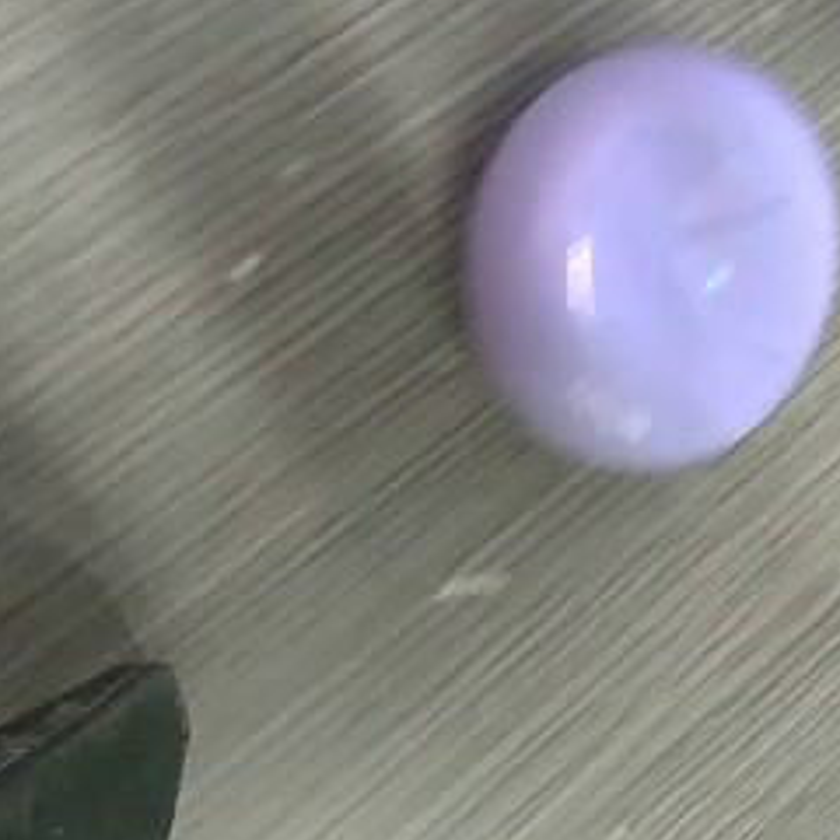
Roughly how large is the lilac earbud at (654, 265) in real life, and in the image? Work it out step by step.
Physical size ≈ 4.7 cm
Opposite edges: (654, 47), (654, 467)
Apparent size = 467 - 47 = 420 px
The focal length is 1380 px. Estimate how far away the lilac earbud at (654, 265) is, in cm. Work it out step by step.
Distance from the camera = focal length × physical size / apparent size = 1380 × 4.7 / 420 = 15.4 cm
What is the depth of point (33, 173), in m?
0.13
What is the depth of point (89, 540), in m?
0.14
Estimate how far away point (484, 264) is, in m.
0.15
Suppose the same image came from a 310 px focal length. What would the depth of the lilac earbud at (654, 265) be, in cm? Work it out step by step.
Distance from the camera = focal length × physical size / apparent size = 310 × 4.7 / 420 = 3.5 cm
